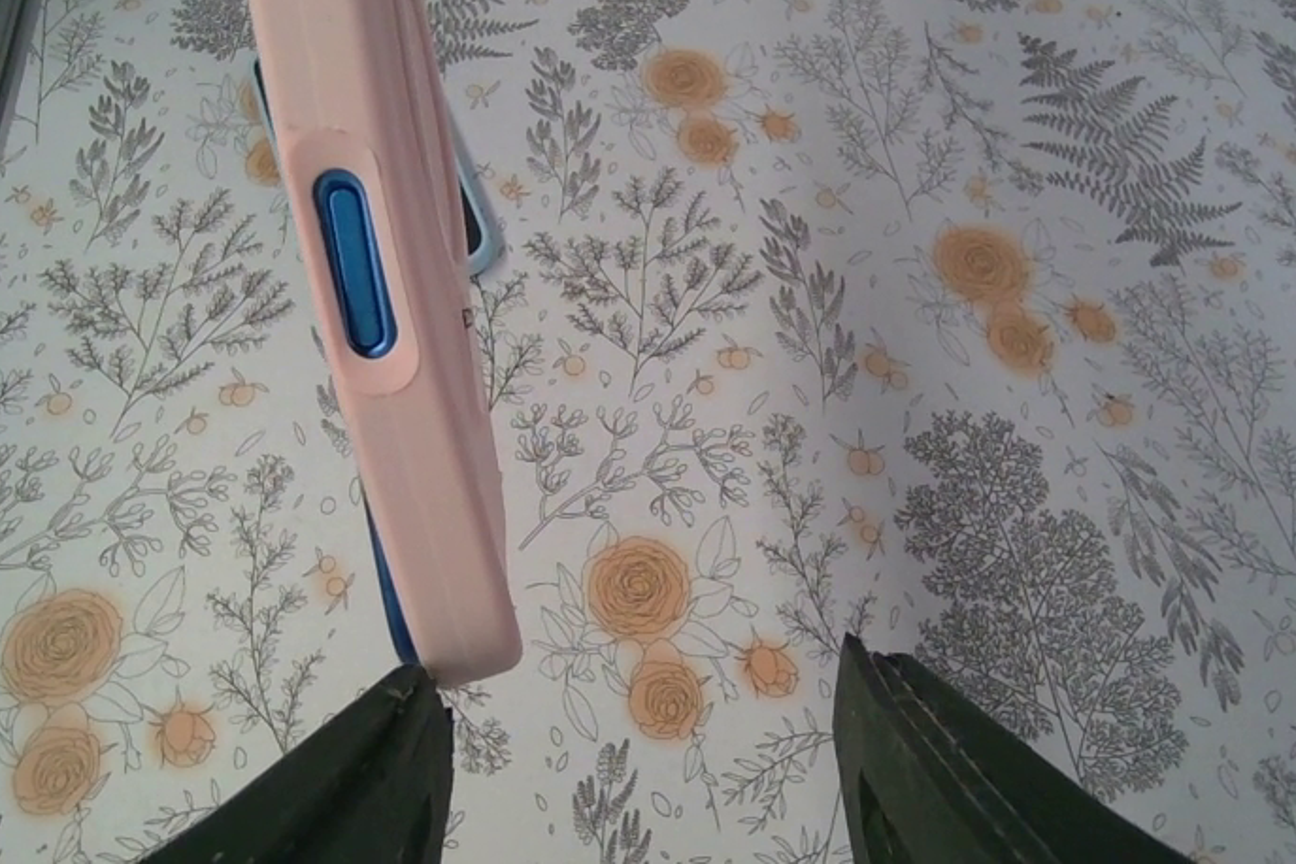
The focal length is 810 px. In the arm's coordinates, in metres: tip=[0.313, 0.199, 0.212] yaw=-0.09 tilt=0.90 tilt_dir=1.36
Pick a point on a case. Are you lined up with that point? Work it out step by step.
Case: pixel (404, 374)
Spot straight below the gripper: (582, 771)
Error right in the picture: about -0.030 m
Error up in the picture: about 0.031 m
Picture right, in the arm's axes = (cos(yaw), sin(yaw)) = (cos(-0.09), sin(-0.09)) = (0.996, -0.090)
Picture up, in the arm's axes = (-sin(yaw), cos(yaw)) = (0.090, 0.996)
Move = error right * picture right + error up * picture up = -0.030 * (0.996, -0.090) + 0.031 * (0.090, 0.996) = (-0.027, 0.034) m
Target = tip + move = (0.313, 0.199) + (-0.027, 0.034) = (0.286, 0.233) m
Length of the move = sqrt((-0.027)^2 + 0.034^2) = 0.043 m
Lined up (within 0.02 m)? 0.043 >= 0.02, so no
